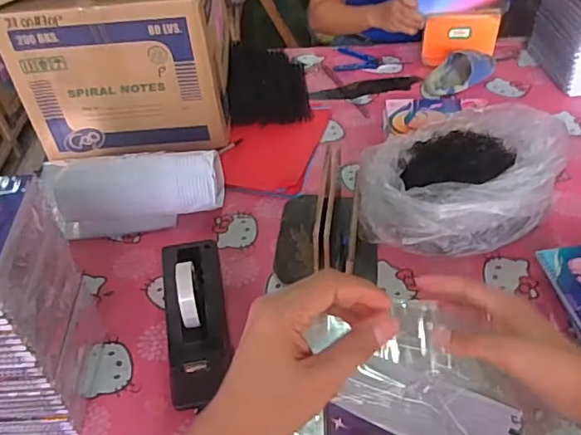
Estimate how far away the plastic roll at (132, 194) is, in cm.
88.2
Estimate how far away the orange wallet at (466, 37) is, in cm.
121.1
